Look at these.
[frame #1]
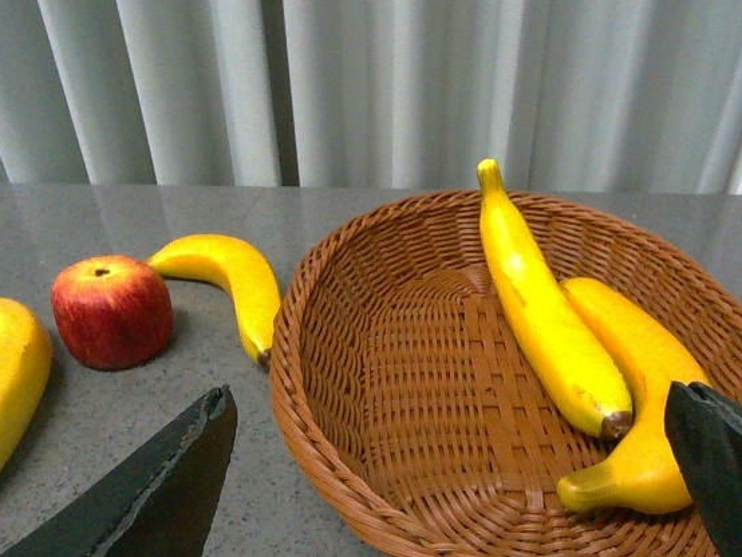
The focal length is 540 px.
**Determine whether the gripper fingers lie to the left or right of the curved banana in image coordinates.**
right

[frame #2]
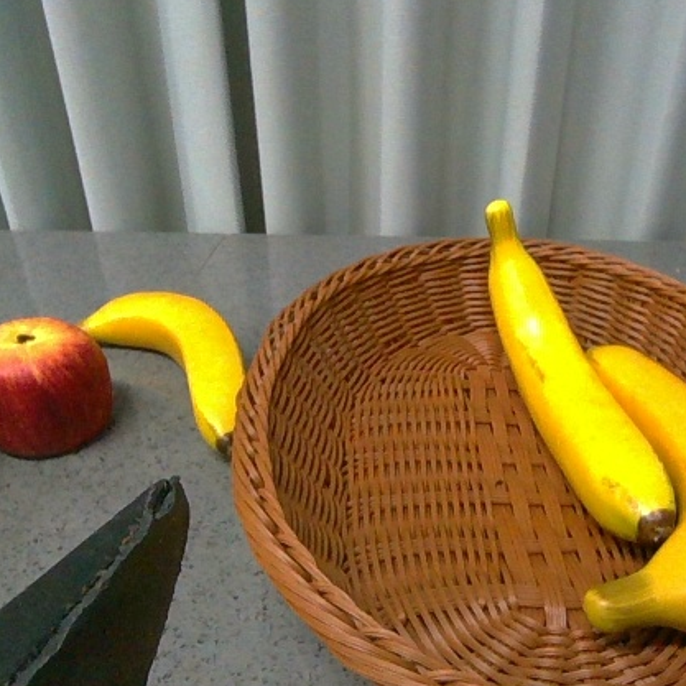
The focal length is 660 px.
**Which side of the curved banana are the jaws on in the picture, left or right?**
left

